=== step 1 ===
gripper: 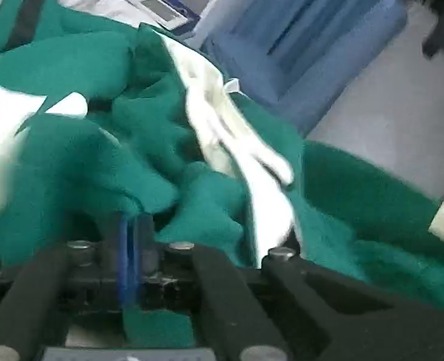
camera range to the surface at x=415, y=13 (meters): 1.7
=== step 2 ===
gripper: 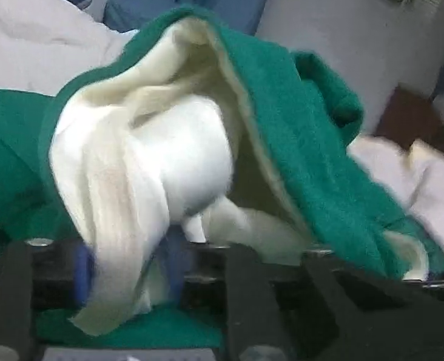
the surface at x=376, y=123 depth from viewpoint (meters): 2.3
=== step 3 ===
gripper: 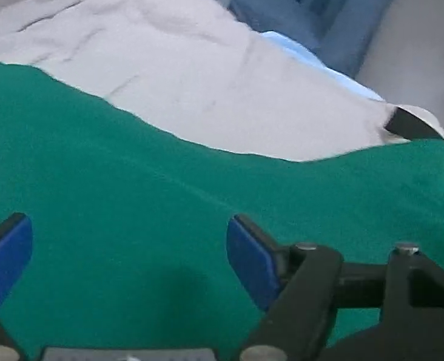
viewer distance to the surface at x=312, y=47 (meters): 1.4
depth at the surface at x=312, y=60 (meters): 0.8
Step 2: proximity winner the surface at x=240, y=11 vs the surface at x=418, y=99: surface at x=240, y=11
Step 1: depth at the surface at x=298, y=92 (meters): 1.5
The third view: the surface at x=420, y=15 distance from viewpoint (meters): 1.8
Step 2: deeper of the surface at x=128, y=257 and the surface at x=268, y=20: surface at x=268, y=20
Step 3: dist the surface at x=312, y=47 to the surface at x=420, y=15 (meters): 0.8
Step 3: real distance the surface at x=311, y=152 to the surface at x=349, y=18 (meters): 1.0
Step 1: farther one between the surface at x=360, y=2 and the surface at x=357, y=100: surface at x=357, y=100
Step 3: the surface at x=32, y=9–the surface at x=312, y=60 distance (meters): 0.5
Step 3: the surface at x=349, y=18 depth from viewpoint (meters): 1.3
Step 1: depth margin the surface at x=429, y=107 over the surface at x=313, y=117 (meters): 0.4
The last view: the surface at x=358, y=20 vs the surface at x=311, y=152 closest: surface at x=311, y=152
